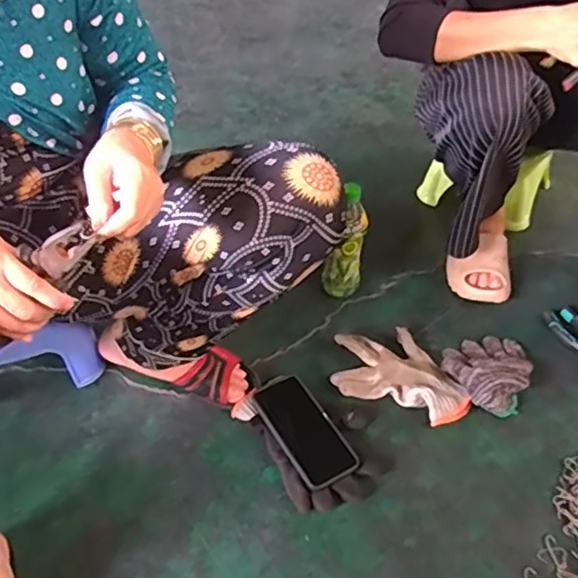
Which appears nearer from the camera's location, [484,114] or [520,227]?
[484,114]

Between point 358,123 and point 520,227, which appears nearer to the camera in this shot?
point 520,227

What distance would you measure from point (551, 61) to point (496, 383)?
45.6 cm

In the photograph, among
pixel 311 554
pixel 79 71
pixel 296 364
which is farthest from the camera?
pixel 296 364

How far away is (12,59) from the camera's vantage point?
2.013 ft

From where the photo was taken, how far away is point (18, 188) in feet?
2.215

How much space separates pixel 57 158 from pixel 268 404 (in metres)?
0.613

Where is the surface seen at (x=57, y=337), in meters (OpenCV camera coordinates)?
(-0.326, 0.068, 0.868)

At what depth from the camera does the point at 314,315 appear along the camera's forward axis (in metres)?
1.056

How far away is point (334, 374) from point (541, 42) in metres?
0.550

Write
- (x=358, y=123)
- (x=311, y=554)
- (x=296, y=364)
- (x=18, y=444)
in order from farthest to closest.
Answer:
(x=358, y=123) → (x=296, y=364) → (x=18, y=444) → (x=311, y=554)

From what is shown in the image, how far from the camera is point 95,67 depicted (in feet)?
2.335

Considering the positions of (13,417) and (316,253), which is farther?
(13,417)

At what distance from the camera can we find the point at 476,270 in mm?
1075

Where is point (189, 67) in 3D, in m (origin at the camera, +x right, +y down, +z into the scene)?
(-0.274, -0.613, 1.702)

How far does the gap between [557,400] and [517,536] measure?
0.794ft

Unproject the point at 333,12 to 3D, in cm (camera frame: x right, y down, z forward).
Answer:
(14.7, -90.6, 202.0)

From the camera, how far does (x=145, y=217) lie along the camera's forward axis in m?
0.554

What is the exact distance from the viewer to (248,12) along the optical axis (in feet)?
6.610

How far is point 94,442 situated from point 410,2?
78.8 cm

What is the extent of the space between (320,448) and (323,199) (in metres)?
0.586

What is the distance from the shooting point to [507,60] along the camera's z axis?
80.5 centimetres

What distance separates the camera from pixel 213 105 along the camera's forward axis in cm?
156.7
